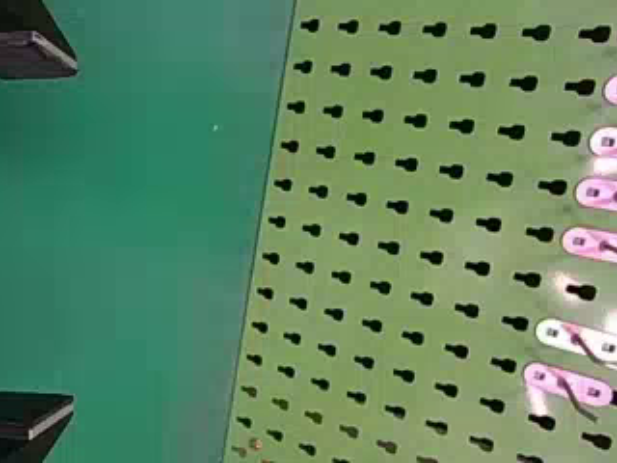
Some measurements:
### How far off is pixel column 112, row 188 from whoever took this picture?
Approx. 32.2 centimeters

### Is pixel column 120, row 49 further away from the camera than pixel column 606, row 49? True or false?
False

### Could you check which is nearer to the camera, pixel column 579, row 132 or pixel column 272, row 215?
Pixel column 579, row 132

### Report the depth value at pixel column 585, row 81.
Approx. 45.9 centimeters

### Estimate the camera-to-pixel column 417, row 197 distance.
Approx. 51.8 centimeters

